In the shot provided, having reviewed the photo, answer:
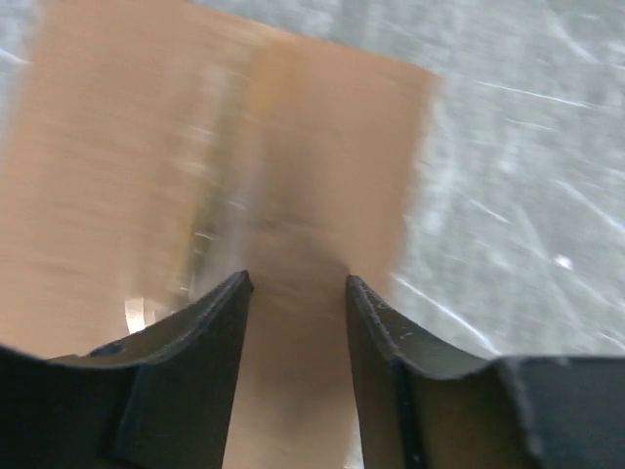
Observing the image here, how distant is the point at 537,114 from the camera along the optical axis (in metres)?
0.275

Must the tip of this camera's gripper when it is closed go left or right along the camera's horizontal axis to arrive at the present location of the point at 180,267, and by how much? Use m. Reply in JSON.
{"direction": "left", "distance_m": 0.045}

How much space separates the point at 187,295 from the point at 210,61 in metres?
0.095

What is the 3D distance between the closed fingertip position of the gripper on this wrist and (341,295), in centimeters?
1.9

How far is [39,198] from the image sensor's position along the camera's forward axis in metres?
0.144

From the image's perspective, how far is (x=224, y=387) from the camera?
10.6 centimetres

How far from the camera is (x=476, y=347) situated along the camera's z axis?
0.265 meters

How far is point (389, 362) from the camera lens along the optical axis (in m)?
0.069

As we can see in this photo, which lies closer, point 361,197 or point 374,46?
point 361,197

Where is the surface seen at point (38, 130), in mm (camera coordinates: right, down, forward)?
(-105, -41, 145)

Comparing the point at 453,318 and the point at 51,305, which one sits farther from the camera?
the point at 453,318

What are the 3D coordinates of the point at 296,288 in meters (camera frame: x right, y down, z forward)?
(-0.006, 0.020, 0.151)

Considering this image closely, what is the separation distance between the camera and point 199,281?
0.487ft

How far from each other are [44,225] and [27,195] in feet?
0.042

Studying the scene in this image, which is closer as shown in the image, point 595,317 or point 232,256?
point 232,256

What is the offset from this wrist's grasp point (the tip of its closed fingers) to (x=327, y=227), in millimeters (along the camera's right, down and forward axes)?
(12, -22, 4)

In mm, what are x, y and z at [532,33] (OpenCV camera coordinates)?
(163, -149, 277)

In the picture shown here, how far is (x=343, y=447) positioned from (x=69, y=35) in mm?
194

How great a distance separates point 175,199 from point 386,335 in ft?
0.328

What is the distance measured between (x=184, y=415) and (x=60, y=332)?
98 millimetres

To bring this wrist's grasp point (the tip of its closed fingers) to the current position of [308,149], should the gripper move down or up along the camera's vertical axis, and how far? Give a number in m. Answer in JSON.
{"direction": "up", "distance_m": 0.054}

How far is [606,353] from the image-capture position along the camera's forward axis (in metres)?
0.275

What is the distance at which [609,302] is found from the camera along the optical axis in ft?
0.905

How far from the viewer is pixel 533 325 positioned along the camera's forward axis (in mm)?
270

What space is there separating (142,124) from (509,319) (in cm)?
25.9
